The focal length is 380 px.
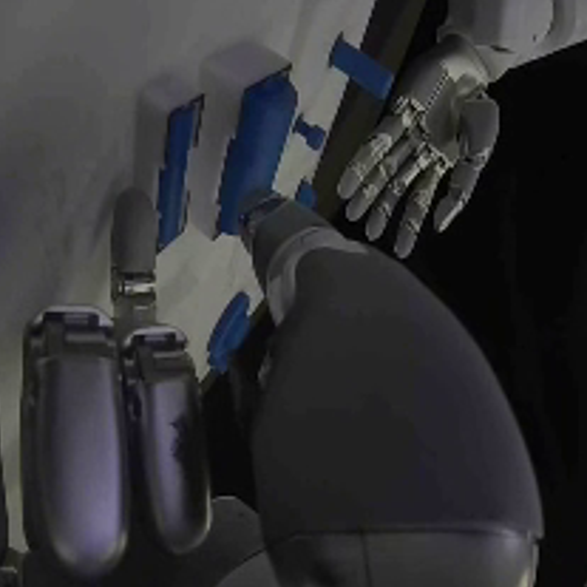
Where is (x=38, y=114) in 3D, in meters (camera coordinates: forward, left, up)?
(0.080, 0.065, 0.038)

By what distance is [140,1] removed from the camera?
0.295ft

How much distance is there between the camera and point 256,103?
134 mm

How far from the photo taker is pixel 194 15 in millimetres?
113

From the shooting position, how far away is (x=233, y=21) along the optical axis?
135mm

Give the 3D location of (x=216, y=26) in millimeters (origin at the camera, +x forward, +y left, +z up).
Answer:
(127, 26, 80)

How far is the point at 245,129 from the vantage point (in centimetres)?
14.0

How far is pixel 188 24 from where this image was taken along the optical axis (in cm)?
11.3

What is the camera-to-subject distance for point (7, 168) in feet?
0.258

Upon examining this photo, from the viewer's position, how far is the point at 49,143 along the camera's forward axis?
8.8cm

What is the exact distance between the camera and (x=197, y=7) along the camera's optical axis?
112 millimetres
